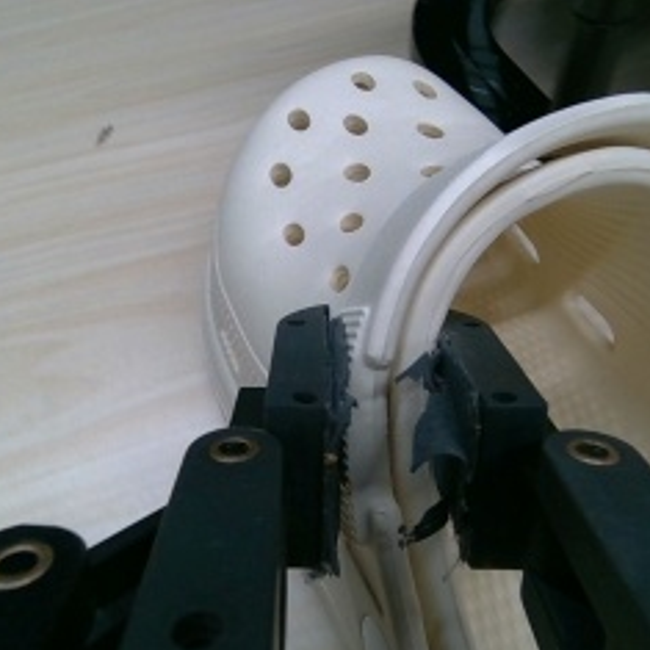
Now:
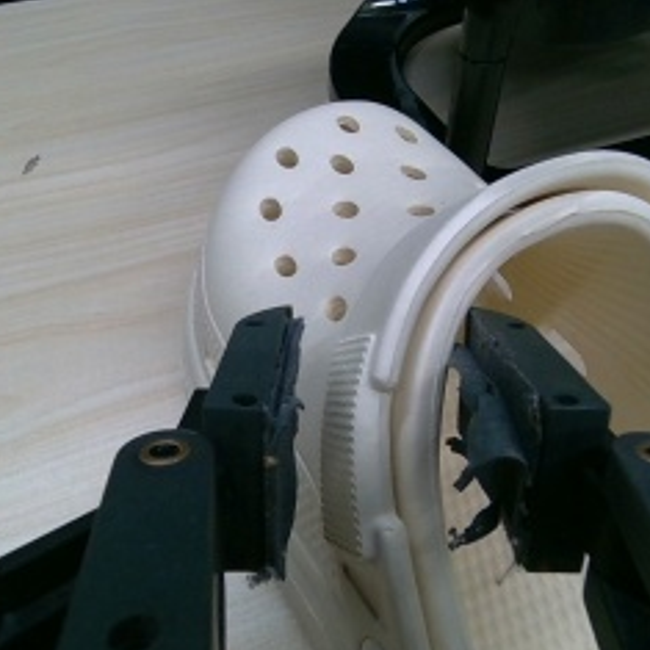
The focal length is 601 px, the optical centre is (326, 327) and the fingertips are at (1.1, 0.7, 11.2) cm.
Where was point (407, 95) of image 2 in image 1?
[484, 50]
